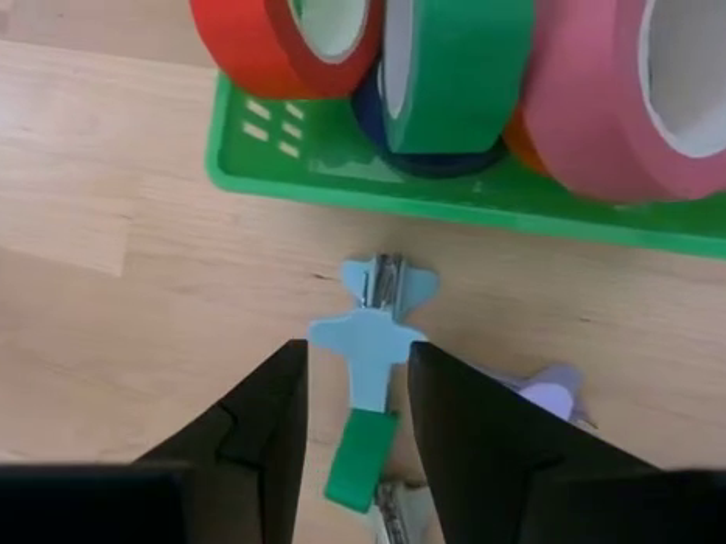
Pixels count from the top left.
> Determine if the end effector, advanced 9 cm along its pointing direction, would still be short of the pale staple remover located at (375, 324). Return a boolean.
False
